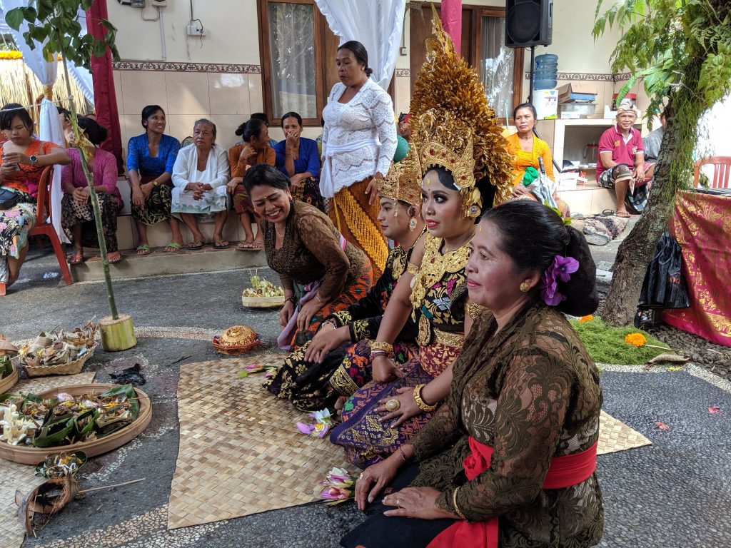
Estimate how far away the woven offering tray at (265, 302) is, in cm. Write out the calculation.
Opposite edges: (241, 302), (284, 302)
Real size ~ 34.2 cm
Apparent size = 284 - 241 = 43 px
Focal length ~ 550 px
Distance from the camera = focal length * real size / apparent size = 550 * 34.2 / 43 = 437.4 cm
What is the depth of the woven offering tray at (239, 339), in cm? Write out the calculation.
Opposite edges: (212, 344), (259, 335)
Real size ~ 30.7 cm
Apparent size = sqrt((259 - 212)**2 + (344 - 335)**2) = 48 px
Distance from the camera = focal length * real size / apparent size = 550 * 30.7 / 48 = 351.8 cm
